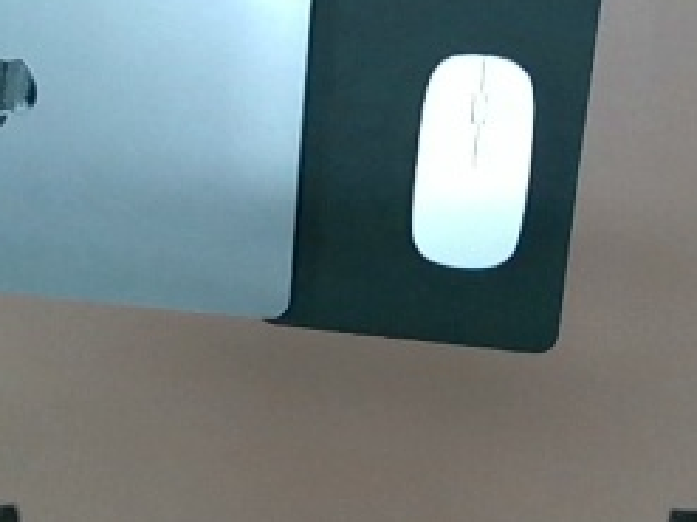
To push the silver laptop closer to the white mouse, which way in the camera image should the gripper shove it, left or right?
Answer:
Right.
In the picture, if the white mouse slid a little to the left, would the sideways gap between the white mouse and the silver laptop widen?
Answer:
No.
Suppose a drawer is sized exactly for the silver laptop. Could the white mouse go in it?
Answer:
Yes.
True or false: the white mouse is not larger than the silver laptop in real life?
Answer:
True.
